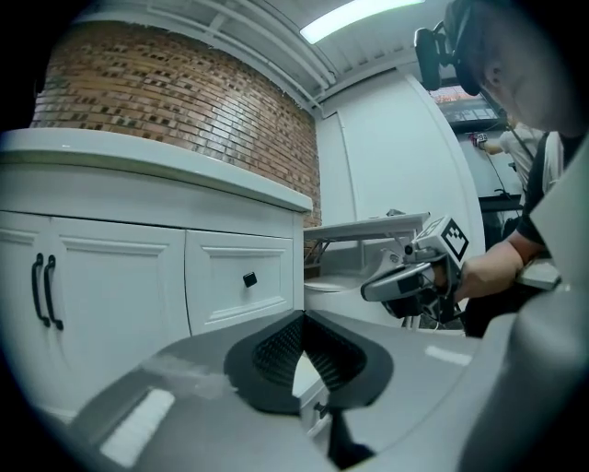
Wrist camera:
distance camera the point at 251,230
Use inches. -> 13.4 in
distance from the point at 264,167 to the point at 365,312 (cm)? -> 109.0 cm
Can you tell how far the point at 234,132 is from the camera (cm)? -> 74.5 cm
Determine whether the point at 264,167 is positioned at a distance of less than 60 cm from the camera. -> nope
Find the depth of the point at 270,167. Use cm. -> 94.7 cm
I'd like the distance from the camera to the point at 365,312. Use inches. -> 23.5 in
